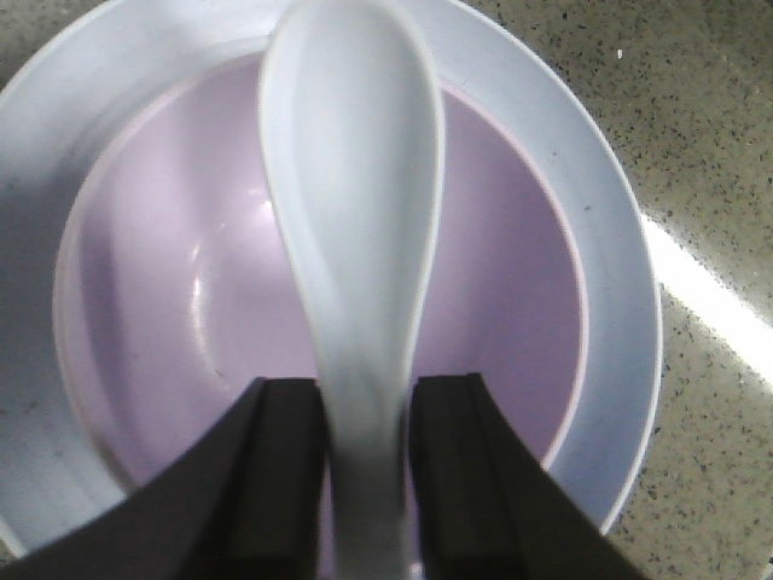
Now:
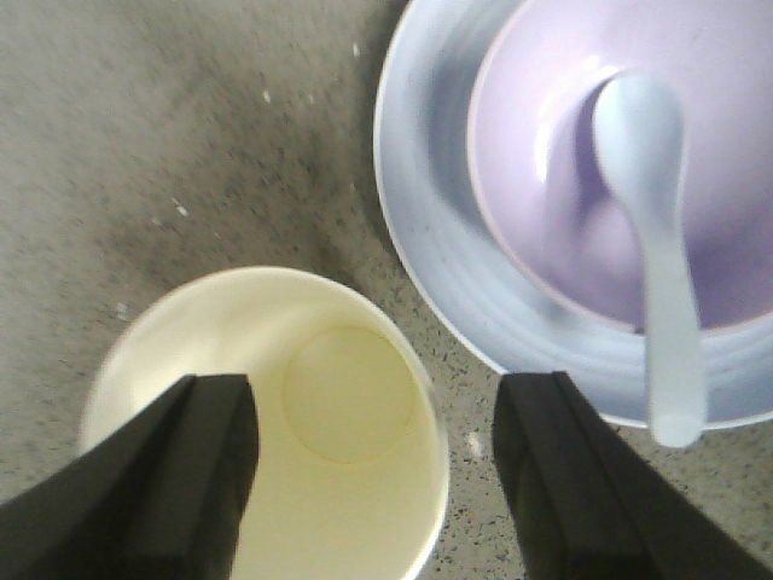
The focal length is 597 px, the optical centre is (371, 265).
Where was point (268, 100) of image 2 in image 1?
out of view
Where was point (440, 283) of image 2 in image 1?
[20, 498]
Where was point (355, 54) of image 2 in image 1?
out of view
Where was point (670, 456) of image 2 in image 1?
out of view
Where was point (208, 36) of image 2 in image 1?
out of view
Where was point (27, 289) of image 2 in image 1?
out of view
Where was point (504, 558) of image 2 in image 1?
out of view
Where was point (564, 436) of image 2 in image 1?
on the gripper
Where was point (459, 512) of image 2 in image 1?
out of view
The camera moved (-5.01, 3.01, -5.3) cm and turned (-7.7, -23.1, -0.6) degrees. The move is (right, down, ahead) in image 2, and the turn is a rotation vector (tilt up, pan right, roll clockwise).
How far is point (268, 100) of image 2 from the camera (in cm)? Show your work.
In image 1: out of view, so can't triangulate
Depth: about 28.5 cm
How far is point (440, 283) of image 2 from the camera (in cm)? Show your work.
In image 1: (20, 498)
Lens distortion: small
With the camera's turn undone = (20, 498) rotated by (7.7, 23.1, 0.6) degrees = (300, 384)
Shift in x = 300 - 440 = -140 px
Pixels from centre = 300 - 371 = -71 px
Depth = (focal length * move right - pixels from centre * move ahead) / shift = (597 * (-5.01) - (-71) * (-5.3)) / (-140) = (-2990.97 - 376.3) / (-140) = -3367.27 / (-140) = 24.1 cm
